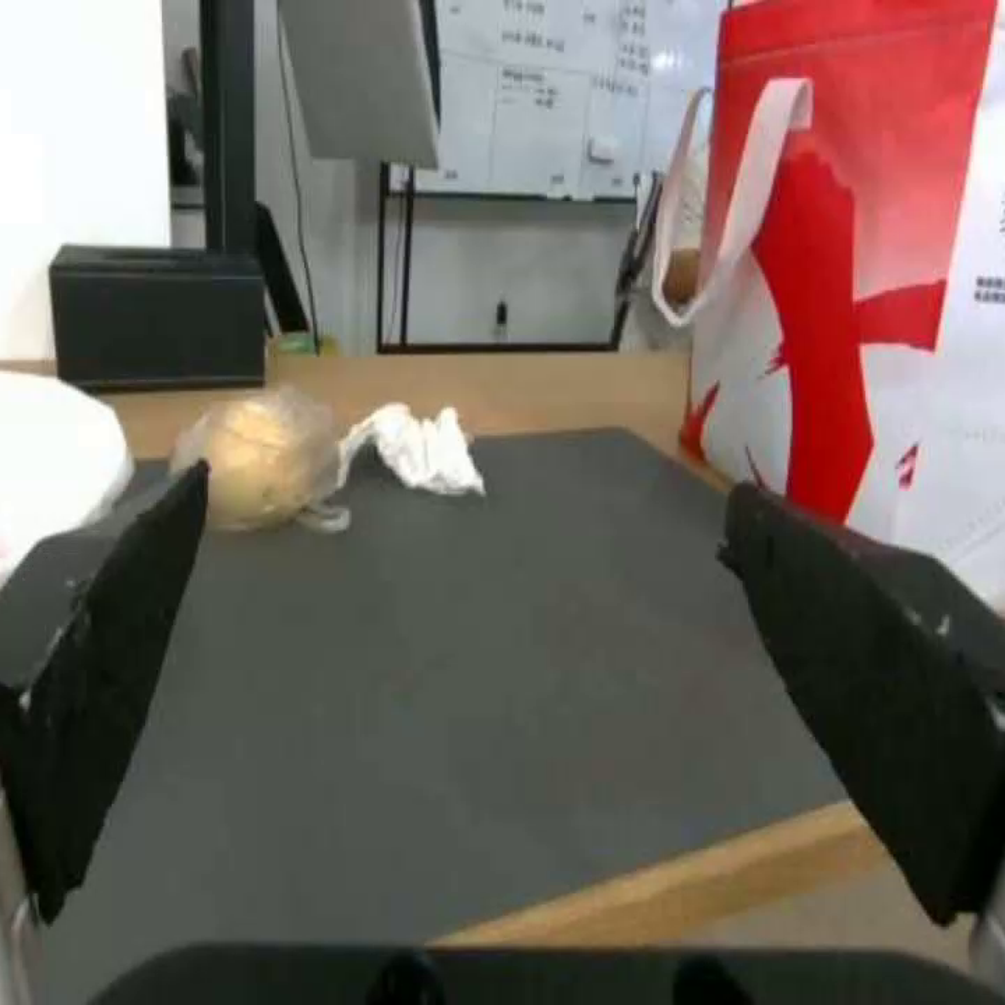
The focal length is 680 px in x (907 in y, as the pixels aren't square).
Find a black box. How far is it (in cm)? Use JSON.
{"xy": [150, 318], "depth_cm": 66.9}
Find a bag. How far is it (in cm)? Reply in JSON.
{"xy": [885, 309], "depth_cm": 40.7}
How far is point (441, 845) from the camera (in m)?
0.275
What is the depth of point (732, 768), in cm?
32.2
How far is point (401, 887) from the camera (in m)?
0.259
